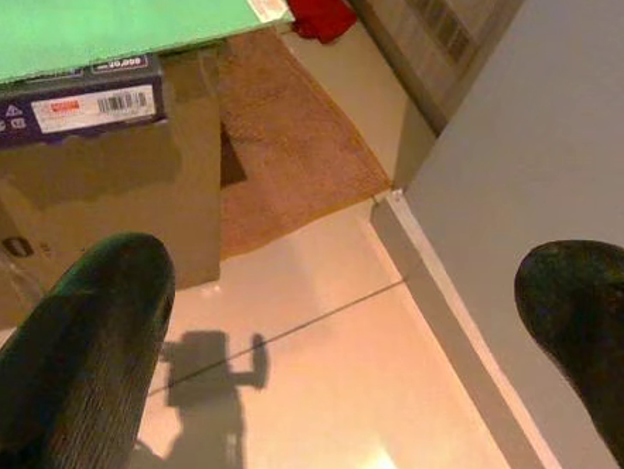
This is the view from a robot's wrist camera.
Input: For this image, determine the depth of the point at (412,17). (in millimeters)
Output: 923 millimeters, roughly.
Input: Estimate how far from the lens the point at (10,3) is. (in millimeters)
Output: The camera is 367 millimeters from the point at (10,3).
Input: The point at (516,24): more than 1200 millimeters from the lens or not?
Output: no
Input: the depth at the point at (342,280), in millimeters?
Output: About 905 millimeters.
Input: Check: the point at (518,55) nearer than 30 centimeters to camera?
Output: no
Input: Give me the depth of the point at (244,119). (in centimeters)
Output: 97.8 centimeters.
